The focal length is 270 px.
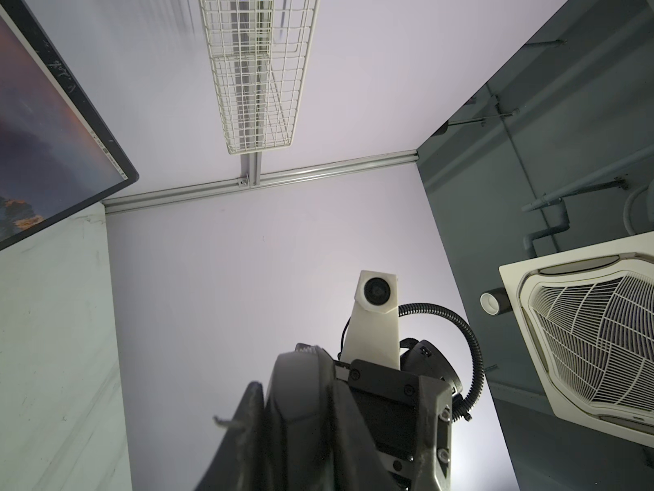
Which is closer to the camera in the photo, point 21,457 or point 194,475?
point 21,457

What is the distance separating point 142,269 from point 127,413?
316 mm

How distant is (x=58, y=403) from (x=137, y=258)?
36.6 centimetres

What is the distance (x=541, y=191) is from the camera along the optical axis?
7.998 ft

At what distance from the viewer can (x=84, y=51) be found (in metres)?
0.33

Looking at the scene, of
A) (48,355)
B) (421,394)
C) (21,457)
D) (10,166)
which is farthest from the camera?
(48,355)

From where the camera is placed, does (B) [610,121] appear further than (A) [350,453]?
Yes

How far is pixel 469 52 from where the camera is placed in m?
0.58

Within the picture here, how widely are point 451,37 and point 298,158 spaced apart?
0.42 metres

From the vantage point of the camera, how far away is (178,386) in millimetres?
644

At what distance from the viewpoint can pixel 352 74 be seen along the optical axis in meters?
0.54

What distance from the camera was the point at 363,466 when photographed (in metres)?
0.06

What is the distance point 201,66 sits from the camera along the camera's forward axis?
417mm

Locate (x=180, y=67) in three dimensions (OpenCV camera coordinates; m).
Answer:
(-0.229, -0.259, 0.404)

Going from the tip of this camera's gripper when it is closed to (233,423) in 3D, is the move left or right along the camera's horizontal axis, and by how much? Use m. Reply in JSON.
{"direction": "left", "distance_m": 0.017}

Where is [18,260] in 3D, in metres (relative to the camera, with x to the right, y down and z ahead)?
(-0.438, 0.020, 0.348)

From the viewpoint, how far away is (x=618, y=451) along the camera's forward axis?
2.03m

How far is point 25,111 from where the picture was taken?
0.641ft

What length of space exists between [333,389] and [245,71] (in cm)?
45.7

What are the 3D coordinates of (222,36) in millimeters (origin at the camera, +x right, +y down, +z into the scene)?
(-145, -268, 361)

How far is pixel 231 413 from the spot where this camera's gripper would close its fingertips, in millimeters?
702

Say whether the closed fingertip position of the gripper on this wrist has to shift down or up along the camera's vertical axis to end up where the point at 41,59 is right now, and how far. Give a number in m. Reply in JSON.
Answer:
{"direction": "up", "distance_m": 0.178}

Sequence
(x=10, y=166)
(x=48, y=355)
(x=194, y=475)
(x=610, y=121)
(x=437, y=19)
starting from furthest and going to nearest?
(x=610, y=121), (x=194, y=475), (x=437, y=19), (x=48, y=355), (x=10, y=166)

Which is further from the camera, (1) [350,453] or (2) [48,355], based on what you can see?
(2) [48,355]

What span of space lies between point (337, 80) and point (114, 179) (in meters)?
0.42

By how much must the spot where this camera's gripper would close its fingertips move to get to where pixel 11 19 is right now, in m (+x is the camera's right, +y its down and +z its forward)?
(-0.195, -0.186, 0.061)

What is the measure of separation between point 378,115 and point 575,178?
2274 millimetres
